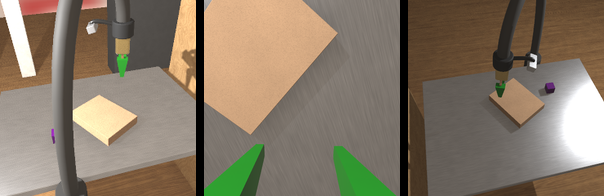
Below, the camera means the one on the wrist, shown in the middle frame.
In a straight line, how far is the box from the fingertips, in inches?
7.0 inches
